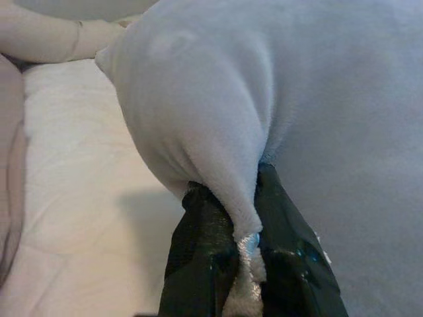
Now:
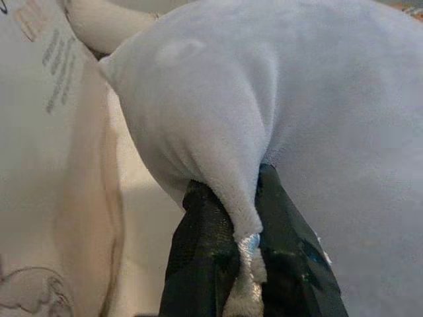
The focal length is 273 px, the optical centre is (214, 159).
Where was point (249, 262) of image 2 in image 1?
moved
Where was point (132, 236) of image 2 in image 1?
[30, 226]
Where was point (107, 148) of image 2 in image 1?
[16, 151]
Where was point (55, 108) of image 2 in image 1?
out of view
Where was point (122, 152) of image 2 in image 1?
[32, 154]
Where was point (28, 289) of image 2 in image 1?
out of view
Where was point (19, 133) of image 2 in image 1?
out of view
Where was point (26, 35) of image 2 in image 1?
out of view
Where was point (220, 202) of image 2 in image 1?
on the gripper
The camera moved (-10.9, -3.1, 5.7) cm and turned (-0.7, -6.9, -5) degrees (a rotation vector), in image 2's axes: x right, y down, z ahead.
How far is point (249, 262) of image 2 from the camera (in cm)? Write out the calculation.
Match in image 1: it moved, so can't triangulate
Depth by eye ≈ 6.2 cm
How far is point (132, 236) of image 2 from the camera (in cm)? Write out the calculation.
Match in image 1: (30, 226)
Lens distortion: small
With the camera's turn undone = (30, 226) rotated by (0.7, 6.9, 5) degrees = (70, 204)
Parallax in x = 70 - 132 = -62 px
Pixels from centre = 70 - 214 = -144 px
Depth = (focal length · move right - pixels from centre · move ahead) / parallax = (273 · (-10.9) - (-144) · 5.7) / (-62) = (-2975.7 - (-820.8)) / (-62) = -2154.9 / (-62) = 34.8 cm
